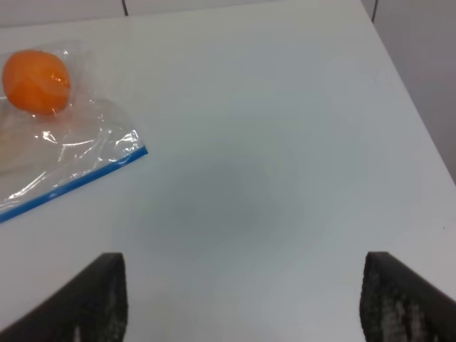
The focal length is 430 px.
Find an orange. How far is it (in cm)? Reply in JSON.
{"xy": [35, 78], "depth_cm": 48.9}
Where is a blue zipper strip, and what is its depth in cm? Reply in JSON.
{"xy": [138, 153], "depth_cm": 49.5}
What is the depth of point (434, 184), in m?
0.462
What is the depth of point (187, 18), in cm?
66.3
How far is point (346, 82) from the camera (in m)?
0.565
